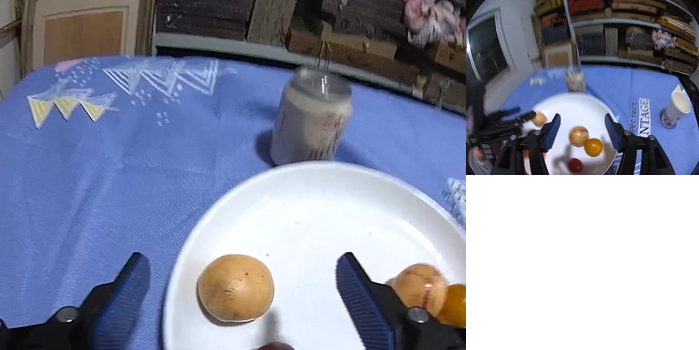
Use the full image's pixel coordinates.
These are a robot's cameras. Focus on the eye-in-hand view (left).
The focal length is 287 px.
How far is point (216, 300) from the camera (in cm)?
14.7
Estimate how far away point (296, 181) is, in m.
0.224
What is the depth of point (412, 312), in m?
0.072
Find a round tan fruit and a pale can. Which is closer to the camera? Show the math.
Round tan fruit: at (235, 287), depth: about 14.7 cm
Pale can: at (311, 118), depth: about 22.4 cm
Depths: 14.7 < 22.4
Closer to the camera: round tan fruit
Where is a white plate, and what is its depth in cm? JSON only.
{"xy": [340, 202], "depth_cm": 23.2}
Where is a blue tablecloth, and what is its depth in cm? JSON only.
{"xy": [59, 178], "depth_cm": 22.6}
